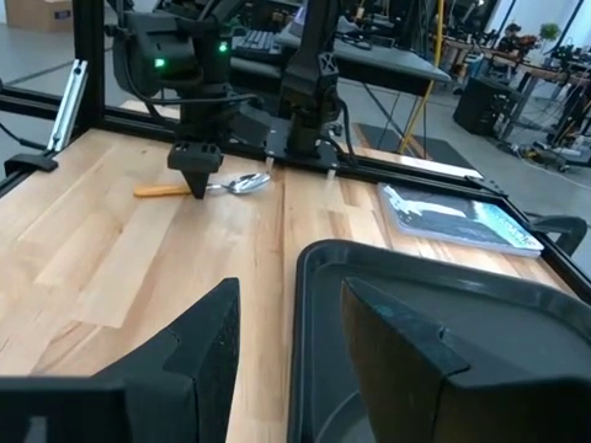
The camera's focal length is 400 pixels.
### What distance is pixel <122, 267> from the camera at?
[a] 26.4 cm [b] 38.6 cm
[b]

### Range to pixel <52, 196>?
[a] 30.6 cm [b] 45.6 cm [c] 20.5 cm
[b]

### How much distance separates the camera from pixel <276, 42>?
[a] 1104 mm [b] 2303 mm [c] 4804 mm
[a]

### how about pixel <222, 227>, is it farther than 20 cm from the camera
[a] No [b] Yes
[b]

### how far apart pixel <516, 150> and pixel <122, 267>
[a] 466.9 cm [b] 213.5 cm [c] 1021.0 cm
[a]

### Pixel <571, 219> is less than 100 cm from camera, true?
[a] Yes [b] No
[a]

